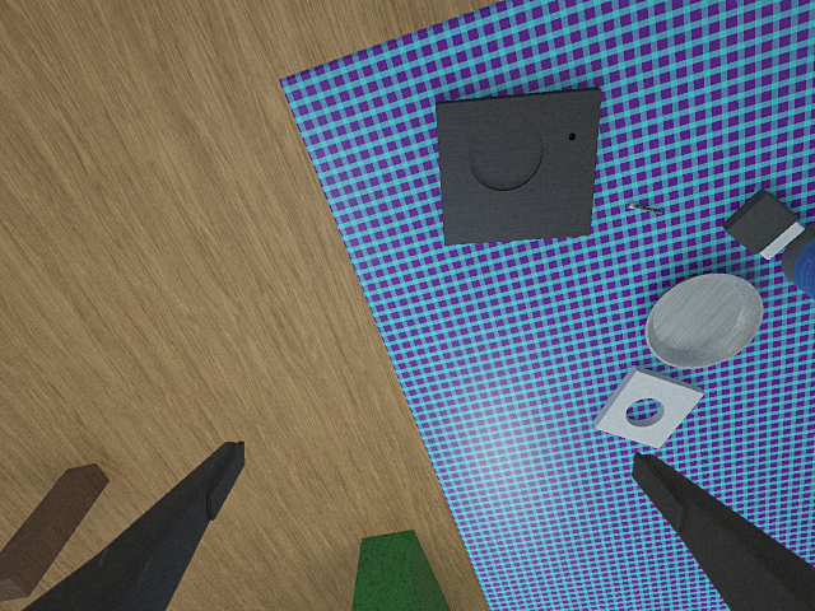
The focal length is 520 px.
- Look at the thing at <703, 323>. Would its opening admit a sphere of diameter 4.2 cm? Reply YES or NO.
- YES
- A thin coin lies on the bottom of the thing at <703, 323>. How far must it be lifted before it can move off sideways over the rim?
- about 1.2 cm
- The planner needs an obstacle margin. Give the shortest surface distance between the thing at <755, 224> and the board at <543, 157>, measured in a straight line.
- about 9.0 cm
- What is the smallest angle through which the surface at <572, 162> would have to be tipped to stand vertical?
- about 90°
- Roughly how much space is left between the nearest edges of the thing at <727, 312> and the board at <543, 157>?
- about 7.2 cm
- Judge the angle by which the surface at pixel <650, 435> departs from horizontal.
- about 0°
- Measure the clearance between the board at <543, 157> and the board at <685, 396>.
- about 12.7 cm
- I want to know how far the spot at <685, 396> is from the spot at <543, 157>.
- about 23.6 cm
